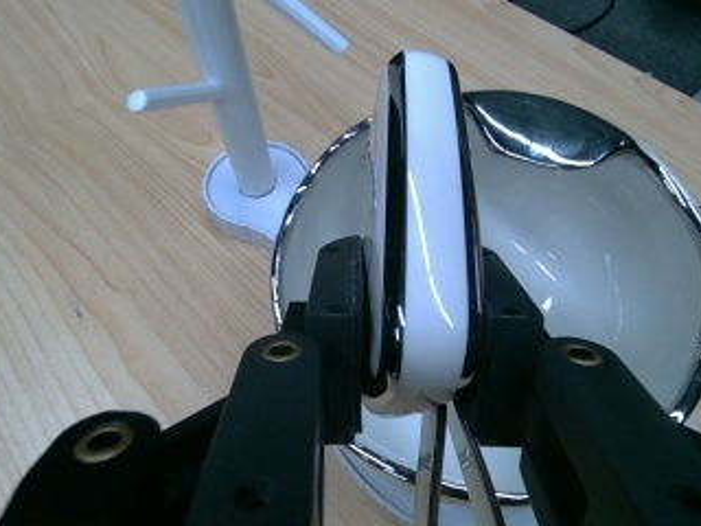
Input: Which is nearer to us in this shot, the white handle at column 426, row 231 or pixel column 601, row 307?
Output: the white handle at column 426, row 231
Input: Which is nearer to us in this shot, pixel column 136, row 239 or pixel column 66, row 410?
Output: pixel column 66, row 410
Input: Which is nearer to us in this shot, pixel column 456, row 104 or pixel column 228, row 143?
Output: pixel column 456, row 104
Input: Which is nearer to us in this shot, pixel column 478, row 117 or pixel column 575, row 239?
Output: pixel column 478, row 117
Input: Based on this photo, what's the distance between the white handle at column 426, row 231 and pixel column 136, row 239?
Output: about 21.9cm
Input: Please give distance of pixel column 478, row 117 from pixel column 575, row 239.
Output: about 6.8cm
